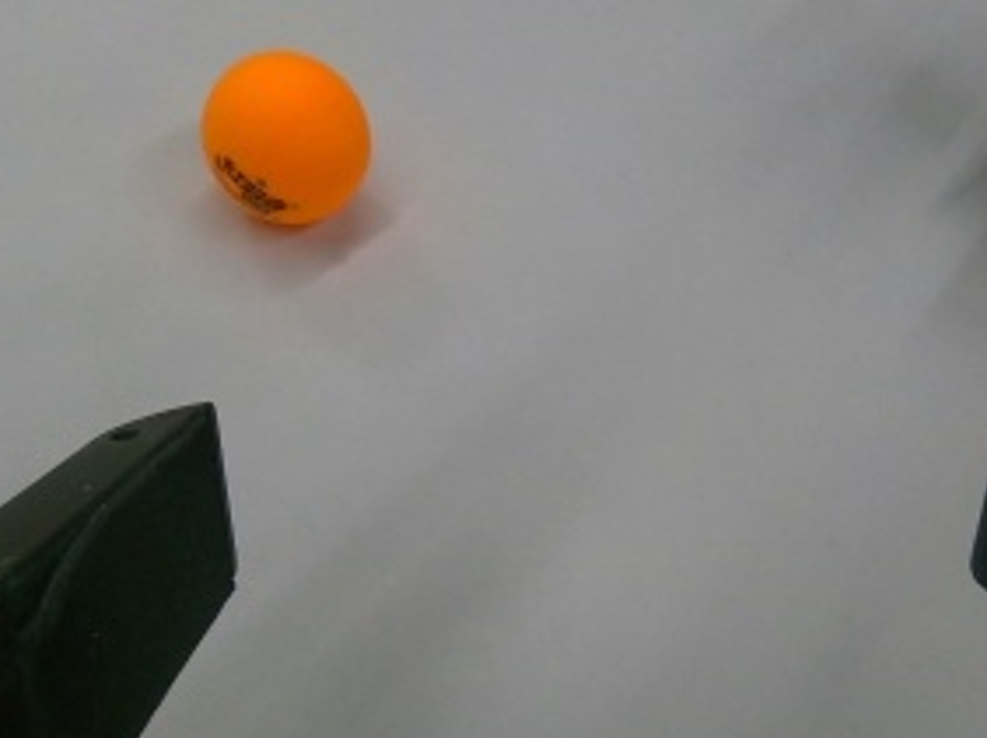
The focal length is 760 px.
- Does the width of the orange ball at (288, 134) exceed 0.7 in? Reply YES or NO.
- YES
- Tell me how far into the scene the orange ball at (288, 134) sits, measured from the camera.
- 17.3 cm
